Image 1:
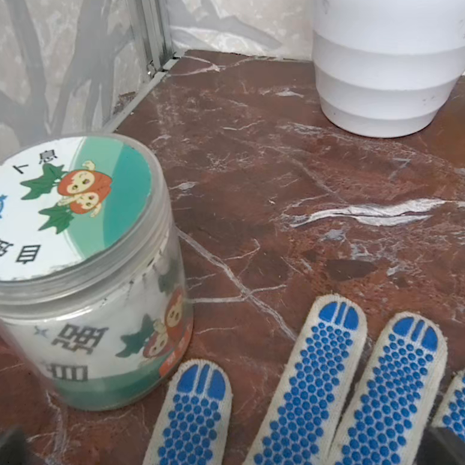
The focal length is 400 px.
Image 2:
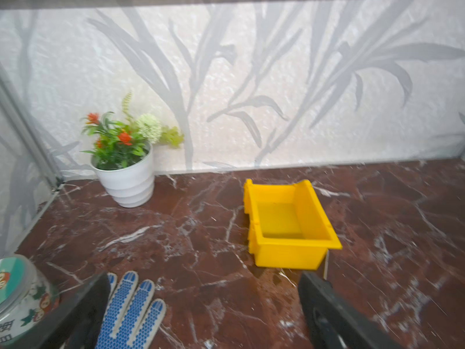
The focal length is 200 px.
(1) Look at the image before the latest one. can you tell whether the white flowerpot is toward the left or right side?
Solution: right
